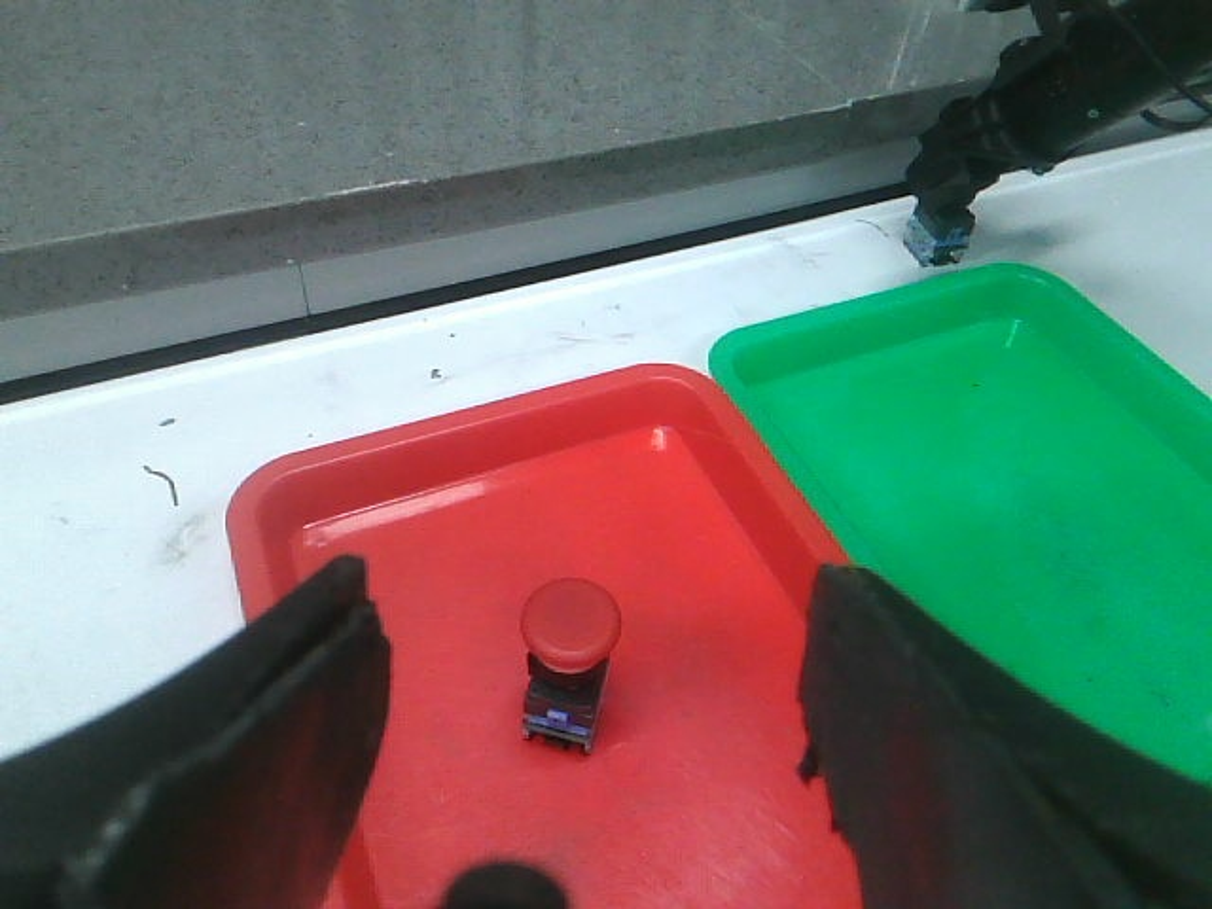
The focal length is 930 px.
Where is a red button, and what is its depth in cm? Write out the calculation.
Pixel: (570, 616)
Edge pixels: (543, 664), (596, 585)
Apparent size = √((596 − 543)² + (664 − 585)²) = 95 px
Actual size ≈ 3.6 cm
Distance from the camera = focal length × actual size ÷ apparent size = 930 × 3.6 ÷ 95 = 35.2 cm
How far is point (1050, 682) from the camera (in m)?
0.429
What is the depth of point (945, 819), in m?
0.082
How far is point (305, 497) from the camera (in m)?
0.456
